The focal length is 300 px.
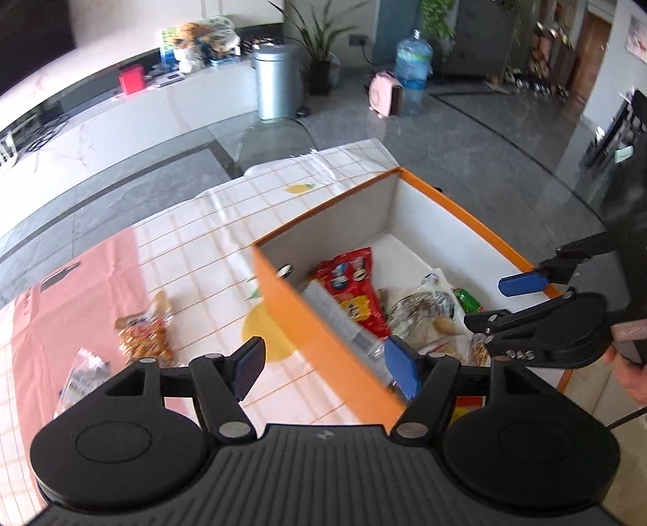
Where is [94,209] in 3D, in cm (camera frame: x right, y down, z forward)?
(-102.2, -27.1, 103.0)

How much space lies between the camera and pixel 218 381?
8.2 cm

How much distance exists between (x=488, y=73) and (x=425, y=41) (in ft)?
3.519

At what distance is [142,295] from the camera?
0.347 meters

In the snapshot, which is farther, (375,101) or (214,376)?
(375,101)

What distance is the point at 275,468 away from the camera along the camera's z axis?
4.8 centimetres

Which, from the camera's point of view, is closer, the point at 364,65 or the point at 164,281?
the point at 164,281

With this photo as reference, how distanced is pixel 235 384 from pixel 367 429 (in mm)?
57

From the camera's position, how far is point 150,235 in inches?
16.09

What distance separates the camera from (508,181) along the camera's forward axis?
1270 millimetres

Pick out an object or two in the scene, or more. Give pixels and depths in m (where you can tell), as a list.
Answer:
- white checked cloth (201, 259): 0.387 m
- silver bin (275, 81): 1.267 m
- pink heater (385, 96): 1.438 m
- clear-and-white bag (420, 307)
- green tube (464, 299)
- red packet (356, 287): 0.328 m

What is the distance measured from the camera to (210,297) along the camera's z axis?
0.354 meters

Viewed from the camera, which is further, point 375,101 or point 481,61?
point 481,61

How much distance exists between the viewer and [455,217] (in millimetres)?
324

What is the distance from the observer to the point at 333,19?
1.424 meters

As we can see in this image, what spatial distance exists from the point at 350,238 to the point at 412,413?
1.052ft

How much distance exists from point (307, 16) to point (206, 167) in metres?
1.204

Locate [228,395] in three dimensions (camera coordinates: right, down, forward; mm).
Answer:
(-27, 34, 75)
